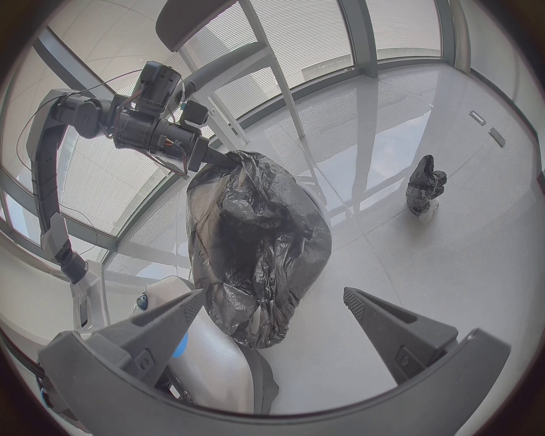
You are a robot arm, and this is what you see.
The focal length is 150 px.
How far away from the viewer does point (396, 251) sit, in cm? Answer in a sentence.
The depth is 32.1 cm.
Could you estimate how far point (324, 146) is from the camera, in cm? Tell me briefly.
Depth: 56.1 cm.
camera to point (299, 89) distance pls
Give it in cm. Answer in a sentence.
It's roughly 73.5 cm from the lens.
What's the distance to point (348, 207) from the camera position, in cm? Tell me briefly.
Close to 42.7 cm.
